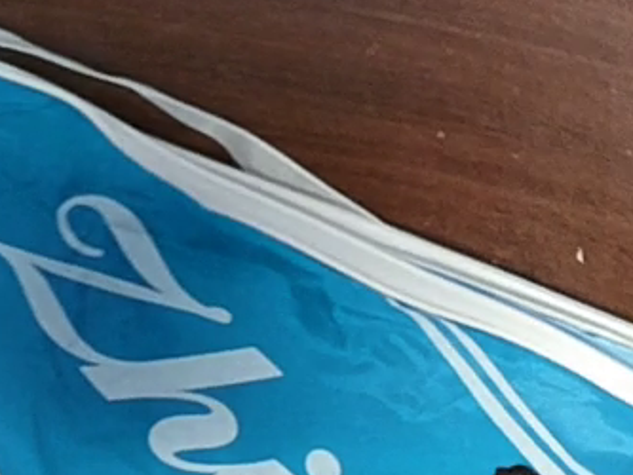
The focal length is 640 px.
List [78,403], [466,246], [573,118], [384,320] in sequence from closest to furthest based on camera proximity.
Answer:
[78,403], [384,320], [466,246], [573,118]

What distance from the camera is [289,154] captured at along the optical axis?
21.3cm

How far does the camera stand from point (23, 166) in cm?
17.3

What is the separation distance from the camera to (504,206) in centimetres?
22.9

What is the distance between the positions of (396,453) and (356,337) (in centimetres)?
3.9

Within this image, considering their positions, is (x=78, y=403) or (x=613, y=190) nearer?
(x=78, y=403)

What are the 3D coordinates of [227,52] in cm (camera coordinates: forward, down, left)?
(21.6, -6.5, 3.1)

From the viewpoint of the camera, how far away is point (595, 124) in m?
0.246

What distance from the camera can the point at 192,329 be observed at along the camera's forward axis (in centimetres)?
17.8

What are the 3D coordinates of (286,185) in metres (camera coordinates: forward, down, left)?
(0.202, -0.017, 0.010)

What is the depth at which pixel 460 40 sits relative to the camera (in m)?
0.238

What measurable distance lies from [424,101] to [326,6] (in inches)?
2.00

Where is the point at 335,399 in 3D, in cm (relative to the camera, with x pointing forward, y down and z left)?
(18.7, 4.8, -0.6)

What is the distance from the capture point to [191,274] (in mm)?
179

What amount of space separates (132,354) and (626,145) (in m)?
0.209

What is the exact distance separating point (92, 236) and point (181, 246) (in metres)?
0.026

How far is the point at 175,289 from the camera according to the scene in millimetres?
178

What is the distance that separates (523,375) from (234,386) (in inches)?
3.81

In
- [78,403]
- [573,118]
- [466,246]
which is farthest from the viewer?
[573,118]

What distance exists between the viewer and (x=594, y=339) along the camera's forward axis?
0.705 feet

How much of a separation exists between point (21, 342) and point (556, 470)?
0.180 m

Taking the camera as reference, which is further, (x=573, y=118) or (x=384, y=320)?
(x=573, y=118)
